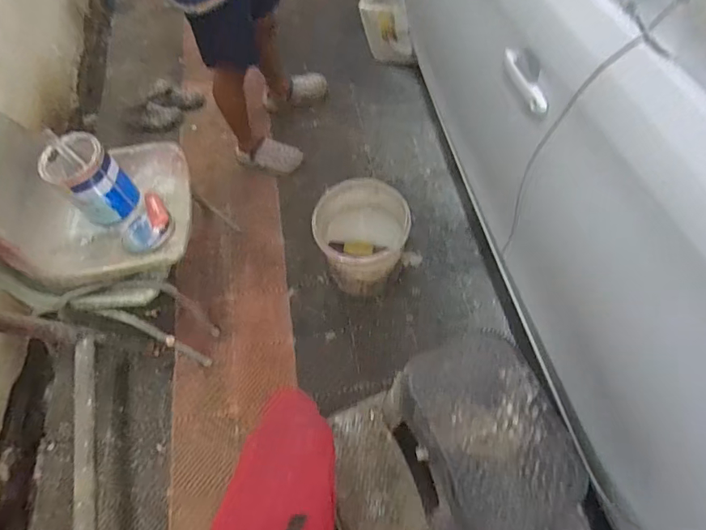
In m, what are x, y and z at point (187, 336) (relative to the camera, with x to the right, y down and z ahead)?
(-0.563, 0.243, 1.577)

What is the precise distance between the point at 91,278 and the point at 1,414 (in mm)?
677

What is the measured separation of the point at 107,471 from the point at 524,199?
1.407m

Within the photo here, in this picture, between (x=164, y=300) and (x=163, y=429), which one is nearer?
(x=163, y=429)

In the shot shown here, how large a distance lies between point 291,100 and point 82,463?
1.560 metres

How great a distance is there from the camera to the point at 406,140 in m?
1.962

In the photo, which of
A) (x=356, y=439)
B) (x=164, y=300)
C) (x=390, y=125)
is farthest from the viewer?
(x=390, y=125)

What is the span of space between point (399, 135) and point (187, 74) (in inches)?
42.83

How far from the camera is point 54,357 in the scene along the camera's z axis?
1717 mm

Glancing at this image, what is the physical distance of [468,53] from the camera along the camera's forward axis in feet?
4.476

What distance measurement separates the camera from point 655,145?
71.8 cm

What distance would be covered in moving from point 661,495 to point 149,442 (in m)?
1.343

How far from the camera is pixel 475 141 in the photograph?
1.424 metres

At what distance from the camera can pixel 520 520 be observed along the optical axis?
30.52 inches

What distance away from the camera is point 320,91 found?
202.2cm

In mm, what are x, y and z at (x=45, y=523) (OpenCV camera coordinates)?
(-912, 768, 1377)

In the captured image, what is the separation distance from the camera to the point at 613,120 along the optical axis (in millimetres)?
769

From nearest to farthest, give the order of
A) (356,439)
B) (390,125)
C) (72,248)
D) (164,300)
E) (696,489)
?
(696,489), (356,439), (72,248), (164,300), (390,125)

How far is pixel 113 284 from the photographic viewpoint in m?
1.265

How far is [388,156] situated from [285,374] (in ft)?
3.293

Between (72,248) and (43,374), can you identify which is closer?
(72,248)

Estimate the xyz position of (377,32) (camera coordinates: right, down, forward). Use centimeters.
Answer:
(10.7, -101.2, 201.7)

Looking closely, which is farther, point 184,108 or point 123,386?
point 184,108
